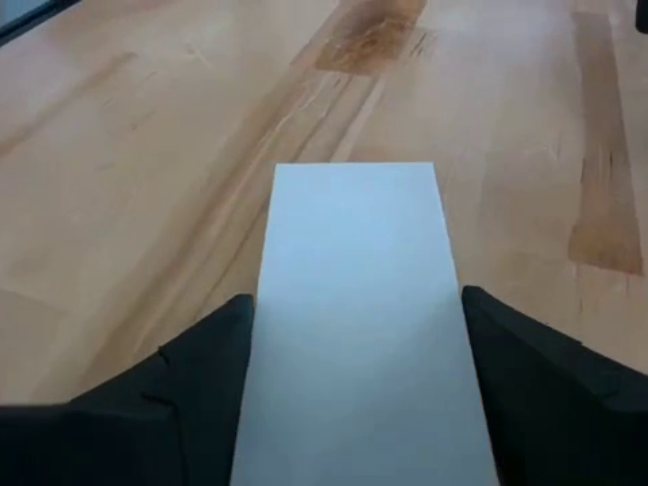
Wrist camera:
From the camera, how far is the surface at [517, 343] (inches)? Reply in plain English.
The camera is separated from the surface at [517, 343] by 3.1 in.
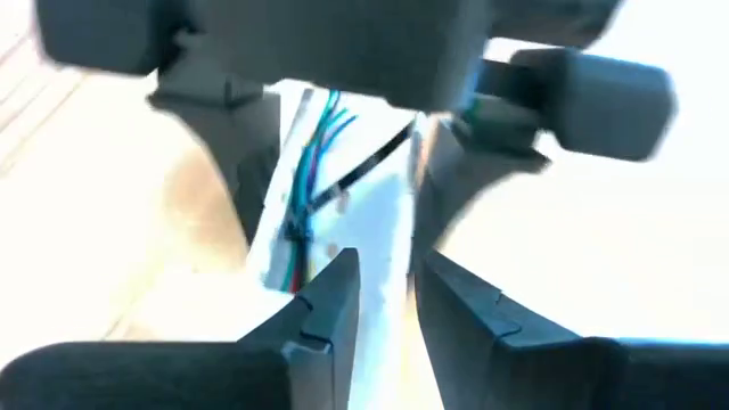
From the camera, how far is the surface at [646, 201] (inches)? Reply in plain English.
The camera is separated from the surface at [646, 201] by 7.5 in.
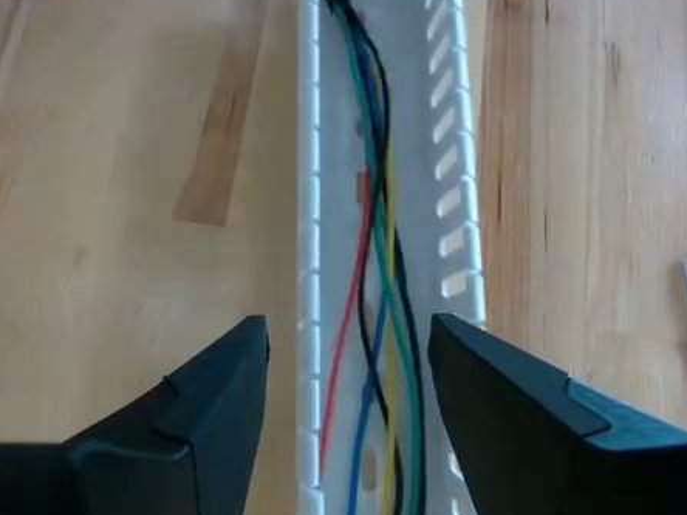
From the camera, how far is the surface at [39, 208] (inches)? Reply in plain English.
The camera is separated from the surface at [39, 208] by 6.7 in.
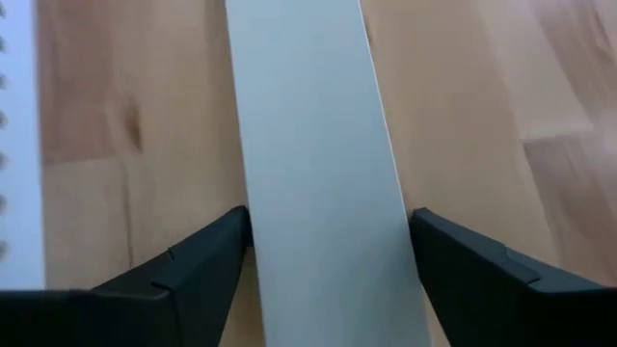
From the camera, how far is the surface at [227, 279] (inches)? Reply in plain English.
The camera is separated from the surface at [227, 279] by 3.3 in.
